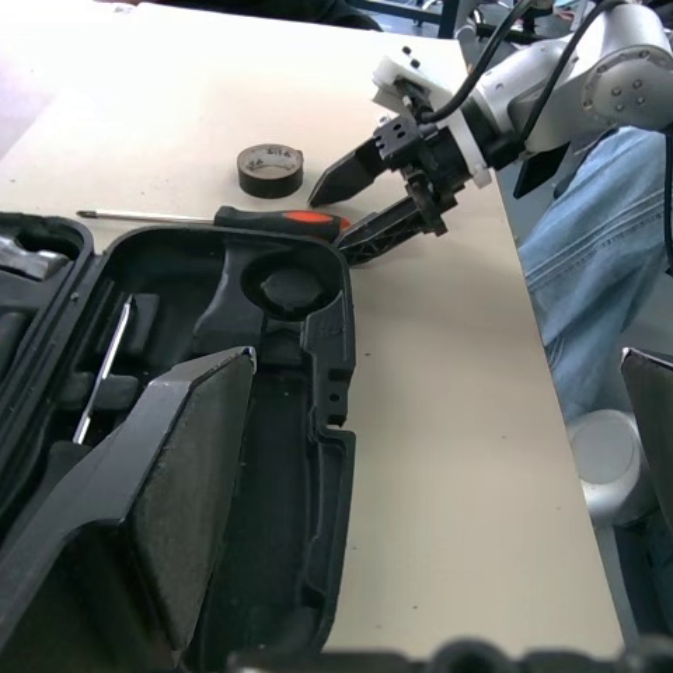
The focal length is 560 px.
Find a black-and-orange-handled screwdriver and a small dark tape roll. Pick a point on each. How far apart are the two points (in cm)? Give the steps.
Black-and-orange-handled screwdriver: at (297, 223), depth ≈ 36.1 cm
Small dark tape roll: at (272, 174), depth ≈ 41.3 cm
Difference in the image plane ≈ 5.6 cm
Depth difference = 41.3 − 36.1 = 5.2 cm
Straight-line distance = √(difference in the image plane² + depth difference²) = √(5.6² + 5.2²) = 7.6 cm
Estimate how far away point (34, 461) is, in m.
0.23
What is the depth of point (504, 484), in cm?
27.3
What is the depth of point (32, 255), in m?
0.31
